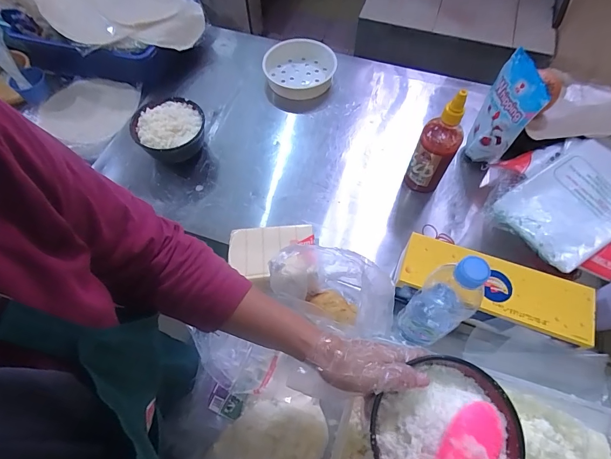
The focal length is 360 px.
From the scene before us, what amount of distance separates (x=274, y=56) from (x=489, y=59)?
3.077 ft

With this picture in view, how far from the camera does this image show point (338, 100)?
33.30 inches

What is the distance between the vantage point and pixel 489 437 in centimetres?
33.1

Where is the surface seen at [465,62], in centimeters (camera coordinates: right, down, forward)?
(62.9, -65.4, 140.7)

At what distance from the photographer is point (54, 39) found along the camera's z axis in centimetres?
83.5

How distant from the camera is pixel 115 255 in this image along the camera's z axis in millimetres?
328

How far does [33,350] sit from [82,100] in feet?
2.807

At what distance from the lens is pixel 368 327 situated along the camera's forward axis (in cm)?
48.4

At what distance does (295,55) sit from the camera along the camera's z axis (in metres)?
0.887

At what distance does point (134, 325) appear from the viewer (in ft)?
1.050

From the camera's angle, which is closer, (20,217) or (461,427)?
(20,217)

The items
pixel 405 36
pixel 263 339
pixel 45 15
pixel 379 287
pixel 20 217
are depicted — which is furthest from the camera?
pixel 405 36

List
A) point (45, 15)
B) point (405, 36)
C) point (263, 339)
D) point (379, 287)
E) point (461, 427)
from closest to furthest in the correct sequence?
1. point (461, 427)
2. point (263, 339)
3. point (379, 287)
4. point (45, 15)
5. point (405, 36)

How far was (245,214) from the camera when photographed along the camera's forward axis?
690 millimetres

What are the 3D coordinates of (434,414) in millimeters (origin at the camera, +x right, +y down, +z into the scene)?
(127, 182, 353)

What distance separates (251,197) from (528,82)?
1.737 ft

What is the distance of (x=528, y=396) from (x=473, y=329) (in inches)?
5.53

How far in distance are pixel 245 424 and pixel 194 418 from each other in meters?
0.073

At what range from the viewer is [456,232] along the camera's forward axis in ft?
2.238

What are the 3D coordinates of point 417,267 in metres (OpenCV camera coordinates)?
(0.174, 0.058, 0.559)

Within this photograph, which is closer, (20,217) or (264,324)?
(20,217)

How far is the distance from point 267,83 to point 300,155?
0.738 ft

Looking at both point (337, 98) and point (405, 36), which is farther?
point (405, 36)
